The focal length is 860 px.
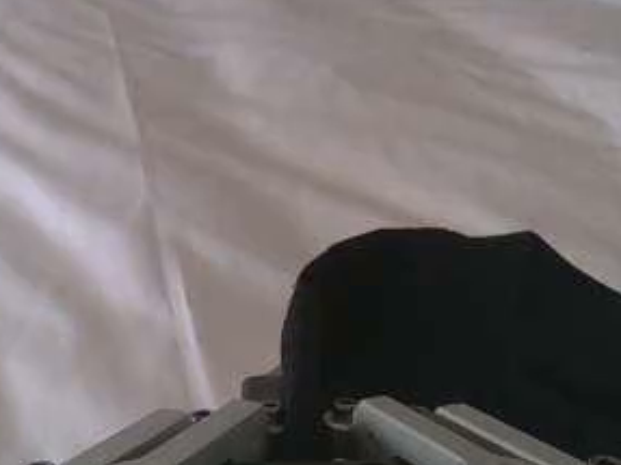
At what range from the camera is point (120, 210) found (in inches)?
22.50

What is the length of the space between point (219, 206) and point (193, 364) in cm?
16.9

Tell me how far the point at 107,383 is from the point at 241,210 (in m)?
0.19

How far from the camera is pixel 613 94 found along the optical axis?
0.75 meters

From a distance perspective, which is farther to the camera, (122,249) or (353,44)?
(353,44)

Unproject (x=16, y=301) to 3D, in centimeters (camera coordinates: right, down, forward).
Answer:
(-17.4, 4.1, 49.3)

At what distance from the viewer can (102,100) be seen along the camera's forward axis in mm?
744

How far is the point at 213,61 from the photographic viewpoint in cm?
85.6

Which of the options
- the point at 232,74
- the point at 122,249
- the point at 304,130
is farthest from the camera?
the point at 232,74

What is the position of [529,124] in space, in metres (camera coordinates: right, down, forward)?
(0.177, -0.089, 0.708)

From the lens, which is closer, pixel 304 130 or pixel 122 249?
pixel 122 249

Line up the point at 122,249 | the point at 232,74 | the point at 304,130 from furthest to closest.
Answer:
the point at 232,74 > the point at 304,130 > the point at 122,249

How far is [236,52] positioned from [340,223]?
36.4 cm

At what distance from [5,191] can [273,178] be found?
197mm

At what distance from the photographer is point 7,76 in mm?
810

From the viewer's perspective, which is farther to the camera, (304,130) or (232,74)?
(232,74)

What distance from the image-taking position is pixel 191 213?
573mm

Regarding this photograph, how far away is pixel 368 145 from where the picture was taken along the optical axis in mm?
671

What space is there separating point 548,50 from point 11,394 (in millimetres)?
640

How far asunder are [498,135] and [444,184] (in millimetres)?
102

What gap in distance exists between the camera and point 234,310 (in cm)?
47.9

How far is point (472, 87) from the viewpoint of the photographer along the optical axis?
78.3 cm

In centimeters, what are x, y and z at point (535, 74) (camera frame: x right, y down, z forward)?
(21.0, -14.9, 81.1)
